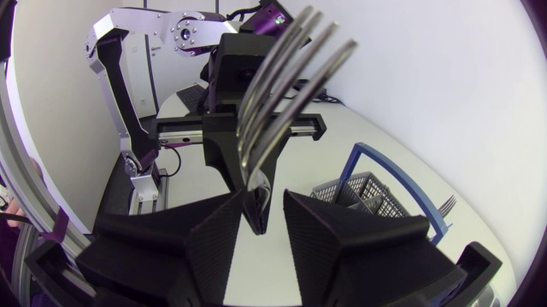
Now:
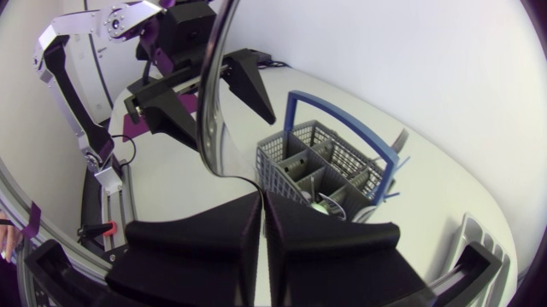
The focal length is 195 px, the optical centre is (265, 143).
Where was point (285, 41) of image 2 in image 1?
[342, 77]
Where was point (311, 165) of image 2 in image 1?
hidden
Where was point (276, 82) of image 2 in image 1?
[329, 119]
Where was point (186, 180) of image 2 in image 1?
hidden
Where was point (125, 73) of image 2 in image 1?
[176, 76]
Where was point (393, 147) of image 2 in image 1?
[440, 210]
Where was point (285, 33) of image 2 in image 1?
[343, 69]
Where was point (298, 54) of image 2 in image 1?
[354, 93]
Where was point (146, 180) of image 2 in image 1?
[184, 195]
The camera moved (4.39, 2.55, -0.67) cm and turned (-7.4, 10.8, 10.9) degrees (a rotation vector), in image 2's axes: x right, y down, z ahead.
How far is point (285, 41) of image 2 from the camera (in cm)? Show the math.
In image 1: (342, 77)
Lens distortion: too large to triangulate
Estimated depth ≈ 98.9 cm
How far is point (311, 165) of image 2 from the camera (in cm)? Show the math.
In image 1: hidden, so can't triangulate
Estimated depth ≈ 35.4 cm
